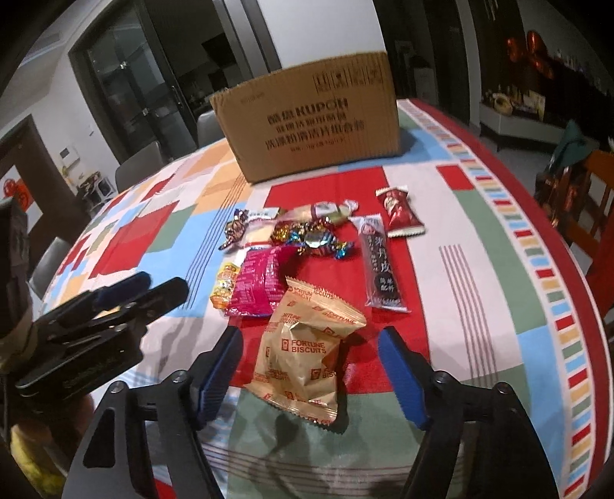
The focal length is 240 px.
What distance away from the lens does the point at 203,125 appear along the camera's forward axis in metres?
0.673

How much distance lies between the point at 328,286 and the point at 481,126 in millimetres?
2613

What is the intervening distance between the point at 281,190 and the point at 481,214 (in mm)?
246

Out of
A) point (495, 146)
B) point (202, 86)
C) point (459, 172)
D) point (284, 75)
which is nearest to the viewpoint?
point (284, 75)

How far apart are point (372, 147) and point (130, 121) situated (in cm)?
204.0

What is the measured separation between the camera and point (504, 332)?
4.68 inches

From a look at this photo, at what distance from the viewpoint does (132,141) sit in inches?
53.34

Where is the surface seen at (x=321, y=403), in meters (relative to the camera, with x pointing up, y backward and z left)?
(-0.074, -0.111, -0.006)

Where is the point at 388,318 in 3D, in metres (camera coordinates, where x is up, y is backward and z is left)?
(-0.038, -0.156, -0.055)

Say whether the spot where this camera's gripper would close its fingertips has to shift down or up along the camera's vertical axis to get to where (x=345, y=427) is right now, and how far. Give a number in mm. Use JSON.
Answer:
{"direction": "down", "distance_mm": 61}

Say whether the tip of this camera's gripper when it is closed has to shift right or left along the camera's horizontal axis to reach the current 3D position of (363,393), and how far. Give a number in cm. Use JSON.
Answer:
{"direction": "right", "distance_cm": 3.1}

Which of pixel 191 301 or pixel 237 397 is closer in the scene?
pixel 237 397

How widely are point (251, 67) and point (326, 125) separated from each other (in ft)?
4.756

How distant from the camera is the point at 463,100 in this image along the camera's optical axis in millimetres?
1753

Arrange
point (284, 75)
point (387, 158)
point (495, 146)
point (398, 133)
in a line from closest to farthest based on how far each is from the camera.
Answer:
point (284, 75) → point (398, 133) → point (387, 158) → point (495, 146)

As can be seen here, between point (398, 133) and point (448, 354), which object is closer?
point (448, 354)

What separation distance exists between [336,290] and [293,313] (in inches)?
2.32

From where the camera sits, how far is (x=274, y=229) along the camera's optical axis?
23.5 cm

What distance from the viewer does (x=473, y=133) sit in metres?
1.716

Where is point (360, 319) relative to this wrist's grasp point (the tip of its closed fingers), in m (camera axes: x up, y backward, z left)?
(0.007, 0.005, -0.026)

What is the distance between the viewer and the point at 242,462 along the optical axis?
111 millimetres

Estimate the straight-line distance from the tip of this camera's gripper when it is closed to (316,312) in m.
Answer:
0.010

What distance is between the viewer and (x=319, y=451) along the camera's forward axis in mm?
110

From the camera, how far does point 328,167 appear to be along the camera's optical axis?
314 mm

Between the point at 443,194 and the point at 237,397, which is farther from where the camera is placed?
the point at 443,194

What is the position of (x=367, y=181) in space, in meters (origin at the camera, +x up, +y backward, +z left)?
(0.100, -0.269, -0.070)

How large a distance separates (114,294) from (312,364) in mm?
165
